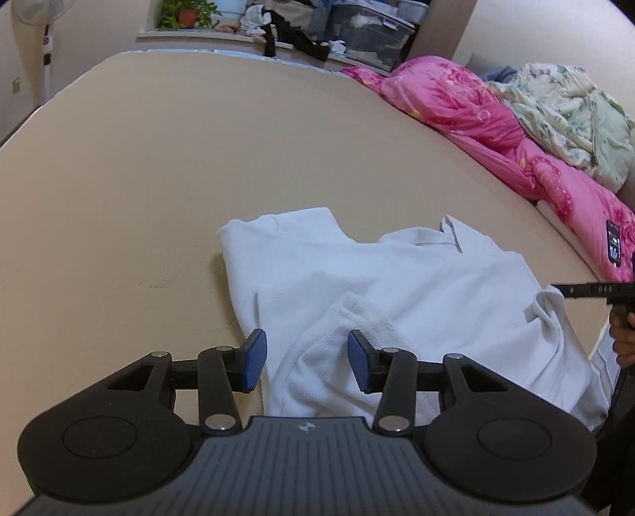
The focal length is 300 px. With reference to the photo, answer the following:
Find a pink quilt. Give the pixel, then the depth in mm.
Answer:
(476,118), 935 mm

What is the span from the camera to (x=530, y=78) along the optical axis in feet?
3.225

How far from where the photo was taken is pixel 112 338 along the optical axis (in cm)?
17.5

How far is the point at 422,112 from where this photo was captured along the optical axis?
103.6 cm

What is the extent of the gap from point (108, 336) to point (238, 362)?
0.136 m

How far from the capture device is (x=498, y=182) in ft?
2.892

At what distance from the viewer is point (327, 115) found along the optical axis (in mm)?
666

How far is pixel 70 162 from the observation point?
11.14 inches

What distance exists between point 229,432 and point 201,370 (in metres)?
0.034

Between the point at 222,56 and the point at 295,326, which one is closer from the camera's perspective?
the point at 295,326

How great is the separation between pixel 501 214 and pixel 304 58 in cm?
167.5

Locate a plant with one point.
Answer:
(186,15)

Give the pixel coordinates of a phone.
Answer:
(614, 247)

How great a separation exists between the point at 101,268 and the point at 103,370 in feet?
0.305

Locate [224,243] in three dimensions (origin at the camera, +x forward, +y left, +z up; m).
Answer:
(0.222, 0.065, 0.022)

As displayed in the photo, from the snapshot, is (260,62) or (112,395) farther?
(260,62)

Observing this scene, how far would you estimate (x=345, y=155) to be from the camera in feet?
1.673

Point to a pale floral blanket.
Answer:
(563, 111)

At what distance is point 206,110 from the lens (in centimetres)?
49.3

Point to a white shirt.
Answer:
(397, 278)

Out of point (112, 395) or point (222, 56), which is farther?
point (222, 56)

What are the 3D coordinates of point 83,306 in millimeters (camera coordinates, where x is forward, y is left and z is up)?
(180, 171, -26)
